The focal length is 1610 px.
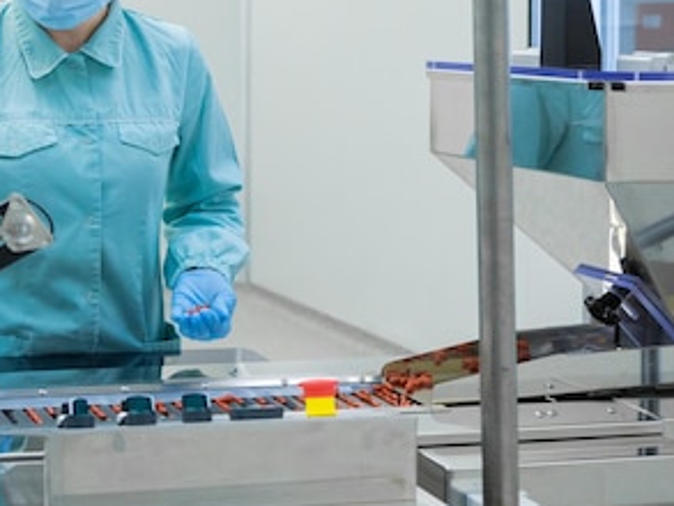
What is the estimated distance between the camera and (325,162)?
647 centimetres

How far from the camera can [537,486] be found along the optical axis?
4.65 feet

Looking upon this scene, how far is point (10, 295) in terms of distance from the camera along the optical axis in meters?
2.06

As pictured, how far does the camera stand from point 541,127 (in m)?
1.44

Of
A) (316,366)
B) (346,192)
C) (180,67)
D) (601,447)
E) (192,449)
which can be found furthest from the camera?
(346,192)

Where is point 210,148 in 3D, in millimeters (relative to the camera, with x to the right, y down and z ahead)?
(-177, -147, 2247)

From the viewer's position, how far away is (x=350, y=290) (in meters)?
6.22

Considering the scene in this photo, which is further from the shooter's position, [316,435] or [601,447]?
[601,447]

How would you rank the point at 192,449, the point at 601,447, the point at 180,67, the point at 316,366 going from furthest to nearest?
the point at 180,67 → the point at 316,366 → the point at 601,447 → the point at 192,449

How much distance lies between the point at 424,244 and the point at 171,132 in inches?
133

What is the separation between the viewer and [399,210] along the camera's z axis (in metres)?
5.70

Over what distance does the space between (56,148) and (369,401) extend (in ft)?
2.16

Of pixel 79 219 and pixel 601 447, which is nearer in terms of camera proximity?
pixel 601 447

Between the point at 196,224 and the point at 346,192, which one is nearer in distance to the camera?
the point at 196,224

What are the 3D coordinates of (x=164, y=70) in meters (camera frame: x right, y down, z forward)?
(-0.24, -0.25, 2.18)

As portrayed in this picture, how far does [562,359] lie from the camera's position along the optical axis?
1.67m

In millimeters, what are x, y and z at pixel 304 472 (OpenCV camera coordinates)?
(-25, 167, 1231)

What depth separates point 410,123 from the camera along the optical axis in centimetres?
558

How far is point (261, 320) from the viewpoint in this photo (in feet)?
22.0

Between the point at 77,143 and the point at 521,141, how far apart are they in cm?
79

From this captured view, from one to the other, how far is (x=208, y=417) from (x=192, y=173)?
41.0 inches

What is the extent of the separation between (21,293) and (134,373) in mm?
339

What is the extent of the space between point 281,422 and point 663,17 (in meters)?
3.27
